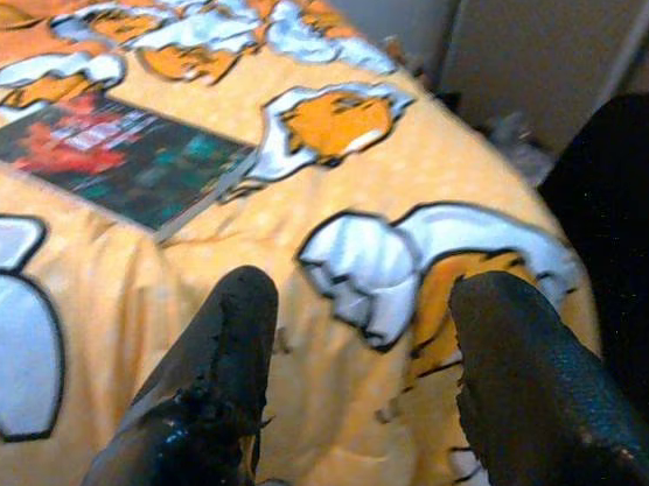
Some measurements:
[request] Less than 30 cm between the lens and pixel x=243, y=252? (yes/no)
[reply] No
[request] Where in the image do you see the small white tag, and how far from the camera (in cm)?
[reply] I can't answer that: there isn't a small white tag in the photo.
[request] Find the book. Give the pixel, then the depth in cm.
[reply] x=116, y=152, 43.2 cm
